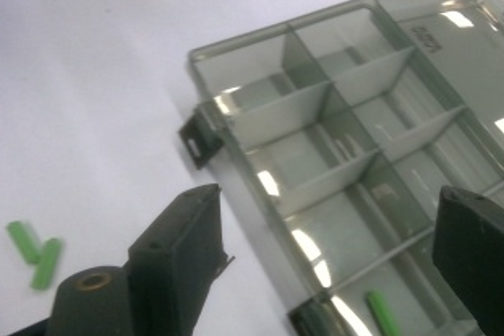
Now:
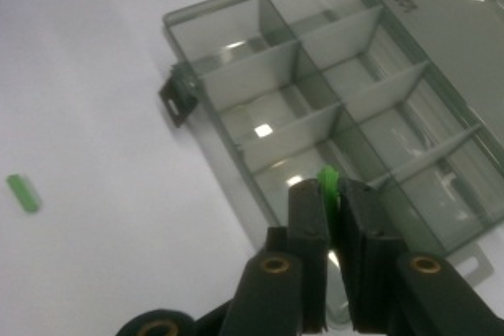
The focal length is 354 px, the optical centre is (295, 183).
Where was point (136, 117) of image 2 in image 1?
[152, 157]
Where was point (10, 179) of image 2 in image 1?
[11, 226]
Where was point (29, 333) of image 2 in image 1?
out of view
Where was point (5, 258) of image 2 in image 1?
[1, 319]
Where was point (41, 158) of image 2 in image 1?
[46, 201]
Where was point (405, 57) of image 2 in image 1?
[437, 100]
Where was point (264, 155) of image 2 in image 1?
[295, 200]
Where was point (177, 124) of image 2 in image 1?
[198, 166]
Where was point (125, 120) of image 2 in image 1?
[140, 160]
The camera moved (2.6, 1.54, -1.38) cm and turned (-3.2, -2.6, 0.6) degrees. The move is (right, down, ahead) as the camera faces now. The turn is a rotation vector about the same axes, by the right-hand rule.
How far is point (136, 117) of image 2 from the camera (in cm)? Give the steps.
Same point in image 1: (152, 157)
Lens distortion: small
Without the rotation = (152, 157) rotated by (3.2, 2.6, -0.6) degrees = (169, 139)
Shift in x = 169 − 136 = 33 px
Pixels from centre = 169 − 295 = -126 px
Depth = (focal length × move right − pixels from centre × move ahead) / shift = (354 × 2.6 − (-126) × (-1.38)) / 33 = (920.4 − 173.88) / 33 = 746.52 / 33 = 22.6 cm
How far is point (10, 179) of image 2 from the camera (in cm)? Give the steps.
Same point in image 1: (11, 226)
Lens distortion: small
Without the rotation = (11, 226) rotated by (3.2, 2.6, -0.6) degrees = (38, 208)
Shift in y = 208 − 179 = 29 px
Pixels from centre = 208 − 183 = 25 px
Depth = (focal length × move down − pixels from centre × move ahead) / shift = (354 × 1.54 − 25 × (-1.38)) / 29 = (545.16 − (-34.5)) / 29 = 579.66 / 29 = 20.0 cm
